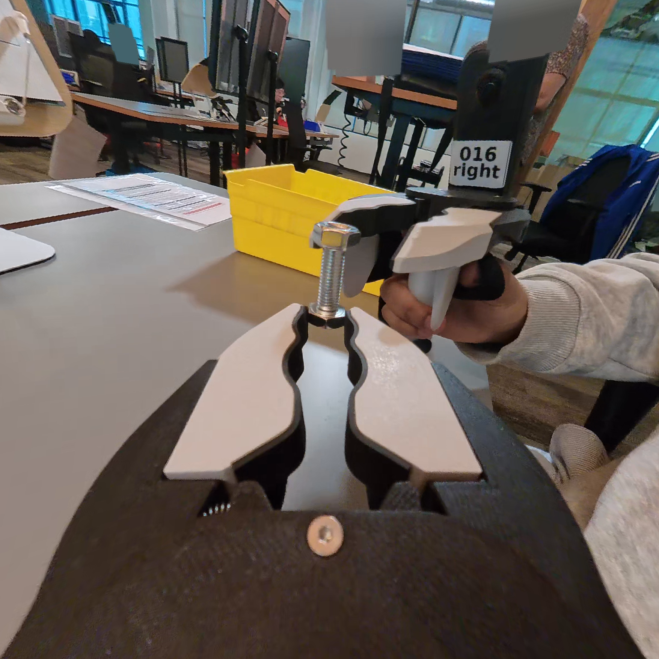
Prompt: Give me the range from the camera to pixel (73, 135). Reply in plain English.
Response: The distance between the camera and pixel (73, 135) comes out to 2.02 m.

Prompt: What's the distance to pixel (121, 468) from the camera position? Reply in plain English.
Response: As far as I can tell, pixel (121, 468) is 0.06 m from the camera.

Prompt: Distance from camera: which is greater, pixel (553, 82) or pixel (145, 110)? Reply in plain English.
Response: Comparing pixel (553, 82) with pixel (145, 110), the object at greater depth is pixel (145, 110).

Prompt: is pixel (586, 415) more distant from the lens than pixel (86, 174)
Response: no

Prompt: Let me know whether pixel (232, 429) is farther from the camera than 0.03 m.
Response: yes

